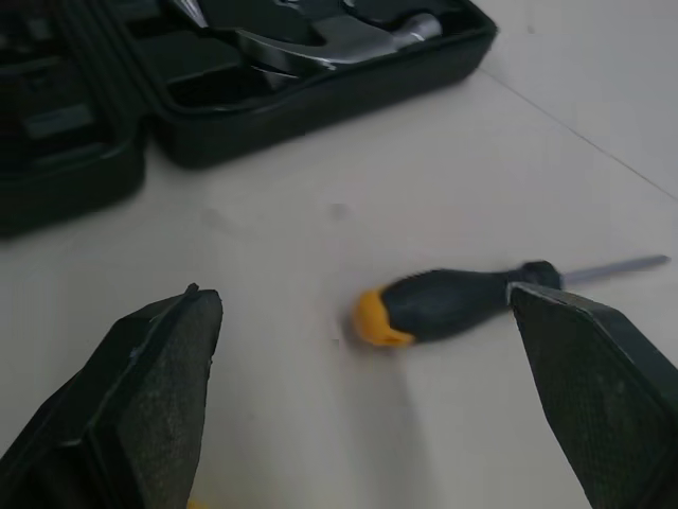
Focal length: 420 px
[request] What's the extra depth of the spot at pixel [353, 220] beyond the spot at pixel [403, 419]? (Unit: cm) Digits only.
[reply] 4.2
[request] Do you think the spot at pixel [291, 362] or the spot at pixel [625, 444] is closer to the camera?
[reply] spot at pixel [625, 444]
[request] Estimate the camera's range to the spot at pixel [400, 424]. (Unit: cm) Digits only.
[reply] 14.1
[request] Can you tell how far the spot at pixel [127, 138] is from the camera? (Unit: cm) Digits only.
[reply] 16.1
